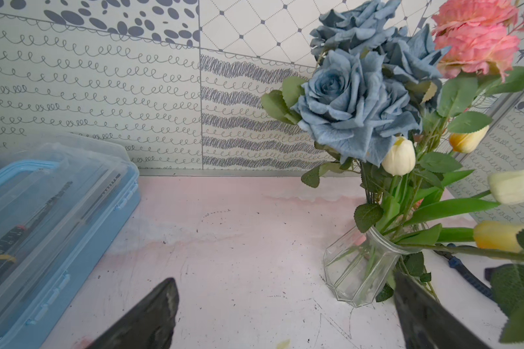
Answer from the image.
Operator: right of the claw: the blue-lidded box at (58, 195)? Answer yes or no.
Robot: No.
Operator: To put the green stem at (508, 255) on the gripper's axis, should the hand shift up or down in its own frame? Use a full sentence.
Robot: For pointing at the green stem at (508, 255), the required vertical shift in the end effector's frame is down.
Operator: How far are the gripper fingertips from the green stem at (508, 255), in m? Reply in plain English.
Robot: Straight-line range from the fingertips to the green stem at (508, 255): 0.157 m.
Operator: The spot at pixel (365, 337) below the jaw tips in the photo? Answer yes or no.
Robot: Yes.
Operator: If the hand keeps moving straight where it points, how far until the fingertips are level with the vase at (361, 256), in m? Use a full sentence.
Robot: Only counting the approach direction, the vase at (361, 256) is forward of the fingertip plane by 0.184 m.
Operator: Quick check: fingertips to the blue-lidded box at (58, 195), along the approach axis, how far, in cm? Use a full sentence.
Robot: Counting only the direction the gripper points, the blue-lidded box at (58, 195) is ahead of the jaw tips by 20.8 cm.
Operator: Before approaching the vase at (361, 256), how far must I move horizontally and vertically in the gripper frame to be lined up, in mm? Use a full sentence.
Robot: The alignment correction needed for the vase at (361, 256) in the gripper's own frame is 117 mm to the right and 187 mm down.
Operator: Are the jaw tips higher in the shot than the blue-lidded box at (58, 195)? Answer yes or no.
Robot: No.
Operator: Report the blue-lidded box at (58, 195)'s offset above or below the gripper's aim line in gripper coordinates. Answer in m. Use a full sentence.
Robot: For the arm to point straight at the blue-lidded box at (58, 195), its up/down shift in gripper coordinates is 0.095 m down.
